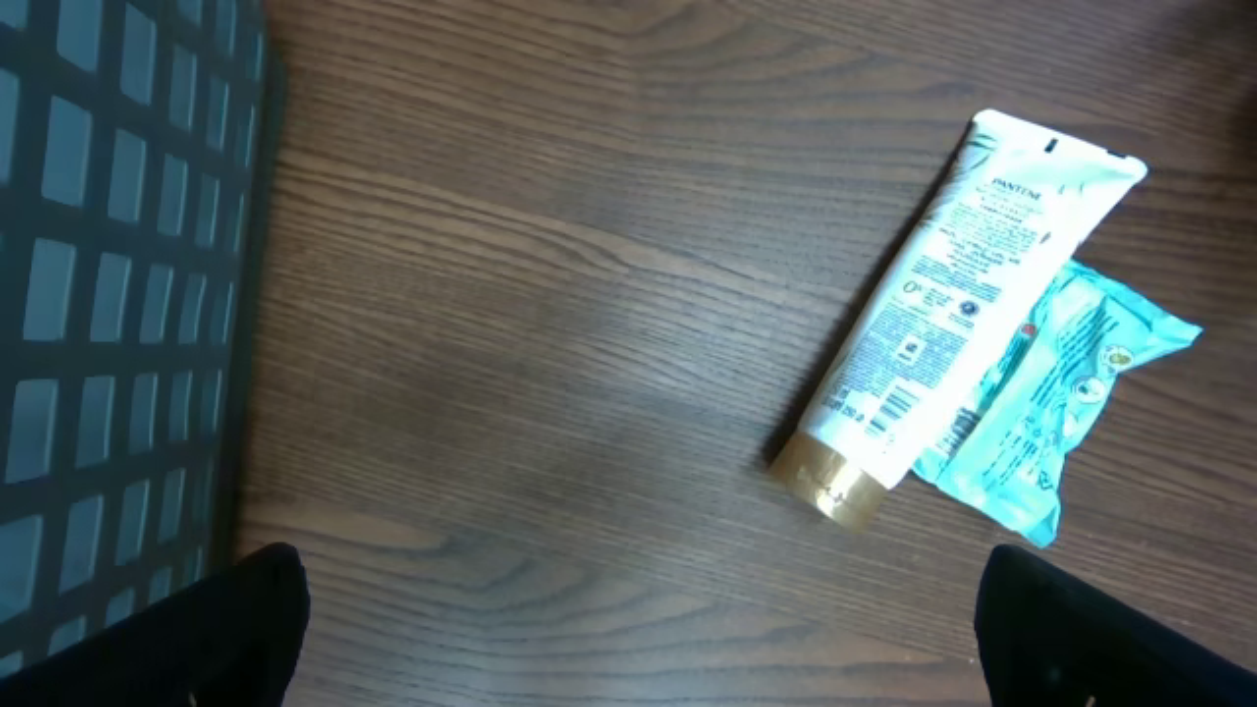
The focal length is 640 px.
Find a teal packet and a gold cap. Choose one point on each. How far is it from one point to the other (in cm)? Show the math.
Teal packet: pixel (1051, 403), depth: about 28.2 cm
Gold cap: pixel (833, 480), depth: about 27.1 cm
Offset in the image plane: about 10.6 cm
Depth offset = 28.2 - 27.1 = 1.1 cm
Distance = sqrt(offset in the image plane^2 + depth offset^2) = sqrt(10.6^2 + 1.1^2) = 10.7 cm
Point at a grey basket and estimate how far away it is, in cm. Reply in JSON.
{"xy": [118, 295], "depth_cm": 19.2}
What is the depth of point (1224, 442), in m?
0.323
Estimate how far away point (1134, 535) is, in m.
0.321
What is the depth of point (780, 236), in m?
0.315
